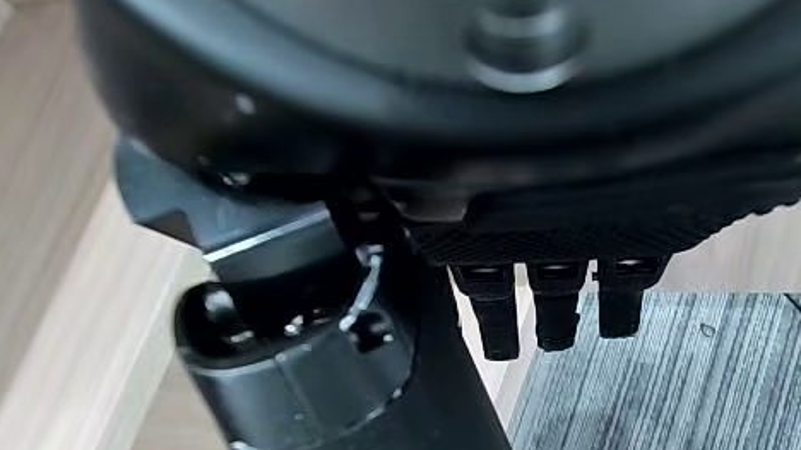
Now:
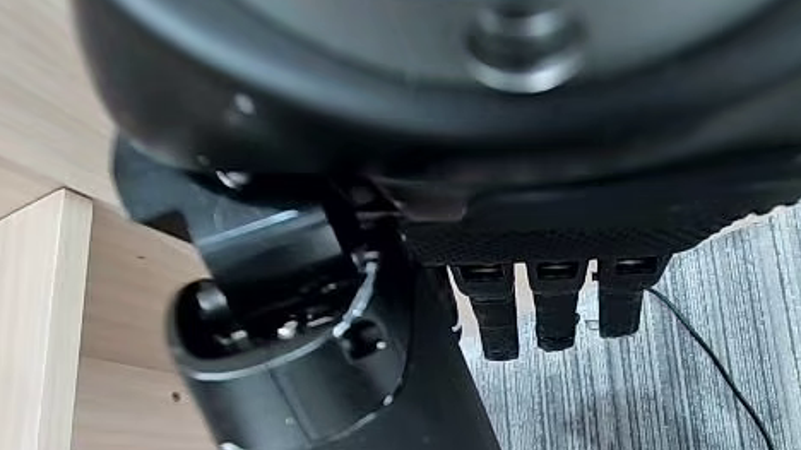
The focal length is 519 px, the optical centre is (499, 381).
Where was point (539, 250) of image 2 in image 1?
on the gripper
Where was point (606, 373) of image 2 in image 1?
[701, 382]
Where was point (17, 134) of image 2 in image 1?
out of view
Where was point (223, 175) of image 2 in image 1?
on the gripper
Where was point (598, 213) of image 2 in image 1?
on the gripper
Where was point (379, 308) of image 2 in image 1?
on the gripper
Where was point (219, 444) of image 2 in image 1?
on the gripper
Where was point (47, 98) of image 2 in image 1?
out of view
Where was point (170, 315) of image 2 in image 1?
on the gripper
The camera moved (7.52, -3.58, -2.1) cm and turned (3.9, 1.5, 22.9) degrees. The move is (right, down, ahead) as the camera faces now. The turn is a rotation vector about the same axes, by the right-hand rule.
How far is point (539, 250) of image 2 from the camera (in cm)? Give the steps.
Same point in image 1: it moves with the camera, so can't triangulate
Depth by eye ≈ 7.7 cm
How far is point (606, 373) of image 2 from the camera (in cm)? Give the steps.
Same point in image 1: (701, 382)
Lens distortion: small
Without the rotation = (701, 382) rotated by (-3.9, -1.5, -22.9) degrees = (677, 341)
Shift in x = 677 − 606 = 71 px
Pixels from centre = 677 − 499 = 178 px
Depth = (focal length × move right − pixels from centre × move ahead) ÷ shift = (519 × 7.52 − 178 × (-2.1)) ÷ 71 = (3902.88 − (-373.8)) ÷ 71 = 4276.68 ÷ 71 = 60.2 cm
